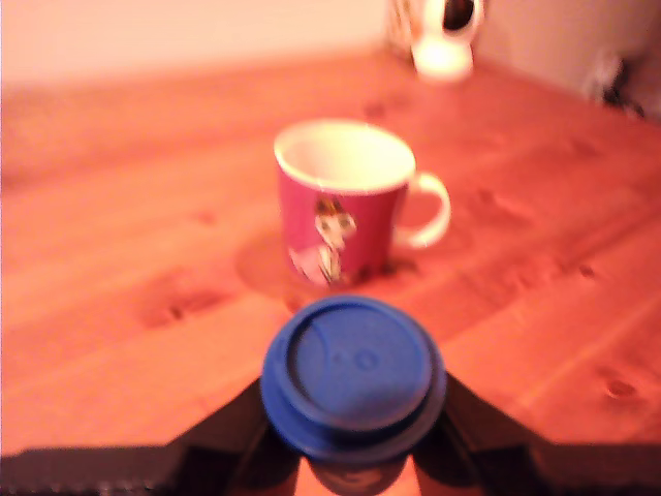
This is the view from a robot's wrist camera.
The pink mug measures 3.9 inches across.
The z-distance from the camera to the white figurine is 24.8 inches.
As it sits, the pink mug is 3.1 inches tall.
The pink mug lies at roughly 12.6 inches from the camera.
